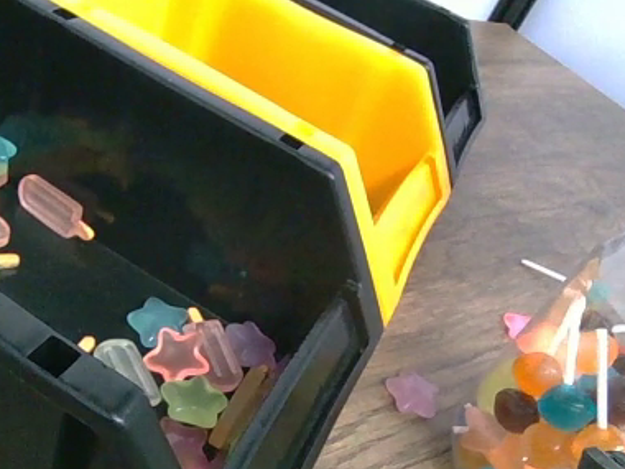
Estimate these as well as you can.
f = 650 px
- i need the depth for the surface at (x=81, y=244)
(in inches) Round it.
- The depth is 9 inches.
- i need the depth for the surface at (x=351, y=293)
(in inches) Round it.
- The depth is 8 inches.
- i need the depth for the surface at (x=10, y=195)
(in inches) Round it.
- The depth is 10 inches.
- i need the depth for the surface at (x=23, y=150)
(in inches) Round it.
- The depth is 9 inches.
- i need the depth for the surface at (x=341, y=214)
(in inches) Round it.
- The depth is 8 inches.
- i need the depth for the surface at (x=43, y=295)
(in inches) Round it.
- The depth is 8 inches.
